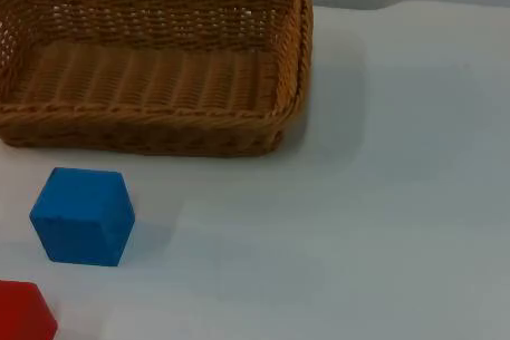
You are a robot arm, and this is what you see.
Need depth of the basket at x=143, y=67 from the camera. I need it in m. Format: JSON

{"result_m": 0.632}

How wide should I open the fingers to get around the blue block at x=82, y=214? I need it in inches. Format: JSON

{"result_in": 2.9}

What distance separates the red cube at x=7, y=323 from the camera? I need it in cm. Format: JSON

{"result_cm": 40.2}

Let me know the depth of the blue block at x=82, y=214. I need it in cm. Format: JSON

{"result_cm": 45.8}

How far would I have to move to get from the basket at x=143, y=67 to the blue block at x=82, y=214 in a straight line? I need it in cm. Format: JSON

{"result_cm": 22.8}

